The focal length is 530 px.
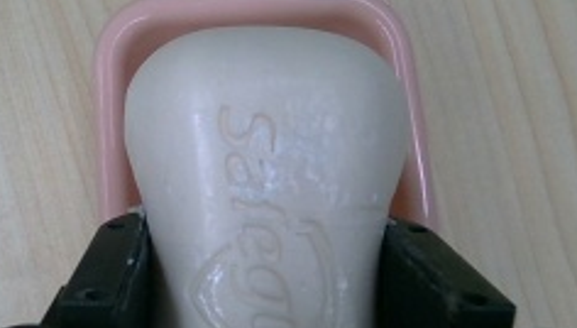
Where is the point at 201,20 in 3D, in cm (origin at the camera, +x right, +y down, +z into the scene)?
(-2.3, -3.7, 14.0)

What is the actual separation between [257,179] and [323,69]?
21 millimetres

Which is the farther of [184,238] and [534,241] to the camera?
[534,241]

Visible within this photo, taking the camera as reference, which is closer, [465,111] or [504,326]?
[504,326]

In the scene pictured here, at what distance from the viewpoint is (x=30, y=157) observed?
0.510 ft

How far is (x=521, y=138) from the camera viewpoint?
19.1 centimetres

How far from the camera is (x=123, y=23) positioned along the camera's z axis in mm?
134

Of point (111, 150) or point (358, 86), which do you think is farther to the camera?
point (111, 150)

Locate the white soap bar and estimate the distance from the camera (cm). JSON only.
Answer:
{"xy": [265, 201], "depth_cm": 7.9}

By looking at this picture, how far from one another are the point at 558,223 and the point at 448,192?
39mm

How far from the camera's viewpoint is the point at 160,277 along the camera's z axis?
0.267ft

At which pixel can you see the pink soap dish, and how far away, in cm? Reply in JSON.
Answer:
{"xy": [111, 55], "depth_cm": 13.2}

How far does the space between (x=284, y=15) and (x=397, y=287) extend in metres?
0.09

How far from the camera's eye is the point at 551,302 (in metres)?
0.18

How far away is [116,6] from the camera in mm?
170

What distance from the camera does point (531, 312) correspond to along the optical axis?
0.595ft

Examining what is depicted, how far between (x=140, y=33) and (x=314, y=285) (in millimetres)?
87

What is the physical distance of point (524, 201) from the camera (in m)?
0.19

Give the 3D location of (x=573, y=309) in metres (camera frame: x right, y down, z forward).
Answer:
(0.092, 0.048, 0.184)
